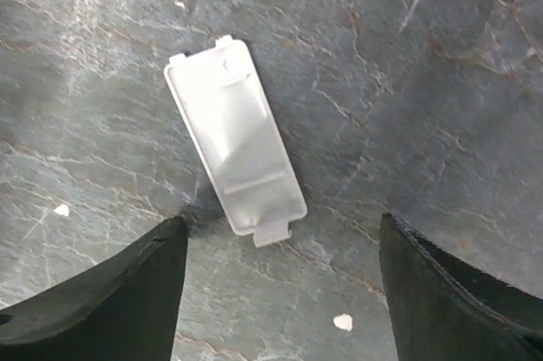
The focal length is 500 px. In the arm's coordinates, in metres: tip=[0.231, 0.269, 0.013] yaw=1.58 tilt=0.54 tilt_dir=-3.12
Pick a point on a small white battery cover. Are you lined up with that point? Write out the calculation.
Small white battery cover: at (213, 77)
Where the gripper would land: (282, 221)
Gap right in the image ≈ -0.019 m
Gap up in the image ≈ 0.045 m
Image right, in the arm's axes = (cos(yaw), sin(yaw)) = (cos(1.58), sin(1.58)) = (-0.009, 1.000)
Image up, in the arm's axes = (-sin(yaw), cos(yaw)) = (-1.000, -0.009)
Move = gap right * image right + gap up * image up = -0.019 * (-0.009, 1.000) + 0.045 * (-1.000, -0.009) = (-0.045, -0.019) m
Goal = tip + move = (0.231, 0.269) + (-0.045, -0.019) = (0.186, 0.250) m
Distance to move = sqrt((-0.045)^2 + (-0.019)^2) = 0.049 m
Lined up (within 0.02 m)? 0.049 >= 0.02, so no
